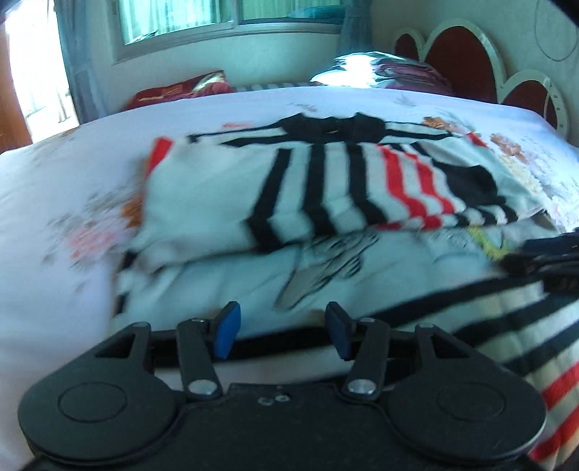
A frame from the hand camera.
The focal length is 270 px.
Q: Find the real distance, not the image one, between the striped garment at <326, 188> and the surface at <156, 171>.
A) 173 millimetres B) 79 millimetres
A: A
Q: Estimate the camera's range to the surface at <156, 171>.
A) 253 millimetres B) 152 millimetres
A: A
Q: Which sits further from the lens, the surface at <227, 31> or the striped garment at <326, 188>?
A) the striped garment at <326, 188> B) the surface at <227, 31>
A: B
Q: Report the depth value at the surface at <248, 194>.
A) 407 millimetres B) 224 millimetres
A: B
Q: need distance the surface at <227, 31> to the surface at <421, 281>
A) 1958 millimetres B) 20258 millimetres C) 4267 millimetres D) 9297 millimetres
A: A
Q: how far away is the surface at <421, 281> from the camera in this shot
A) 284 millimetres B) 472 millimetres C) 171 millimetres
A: C
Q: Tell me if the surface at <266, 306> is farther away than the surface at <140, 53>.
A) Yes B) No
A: B
